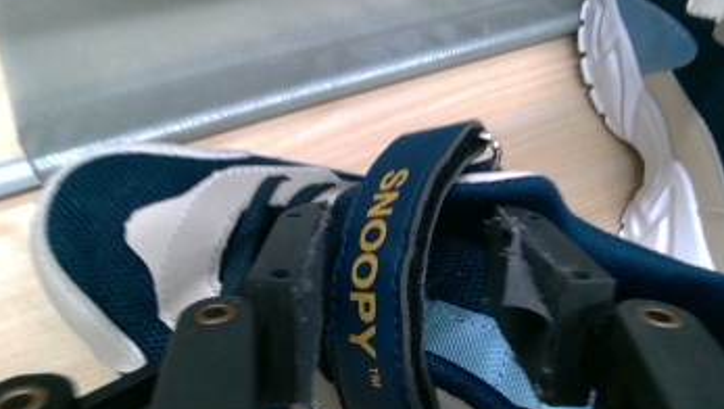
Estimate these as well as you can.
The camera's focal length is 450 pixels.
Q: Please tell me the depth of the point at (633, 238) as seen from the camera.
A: Around 19.5 cm.
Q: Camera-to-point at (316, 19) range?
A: Maybe 22.4 cm.
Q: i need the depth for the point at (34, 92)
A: The depth is 19.0 cm.
